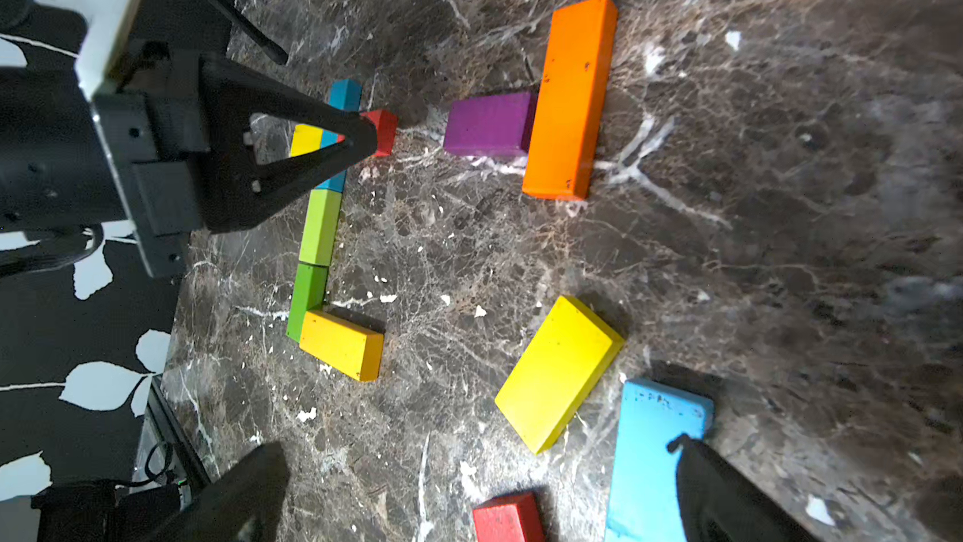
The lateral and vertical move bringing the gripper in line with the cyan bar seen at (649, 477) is 63 mm to the right and 46 mm down.
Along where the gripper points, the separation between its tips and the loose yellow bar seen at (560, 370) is 65 mm.
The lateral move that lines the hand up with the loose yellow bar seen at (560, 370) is 37 mm to the right.
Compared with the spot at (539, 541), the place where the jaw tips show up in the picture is higher.
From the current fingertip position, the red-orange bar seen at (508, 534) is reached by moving 15 mm to the right, 100 mm down and 38 mm forward.
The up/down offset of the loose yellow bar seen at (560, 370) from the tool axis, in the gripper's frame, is 34 mm down.
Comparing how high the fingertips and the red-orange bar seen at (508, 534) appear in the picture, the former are higher.
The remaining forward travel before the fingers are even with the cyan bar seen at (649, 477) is 27 mm.
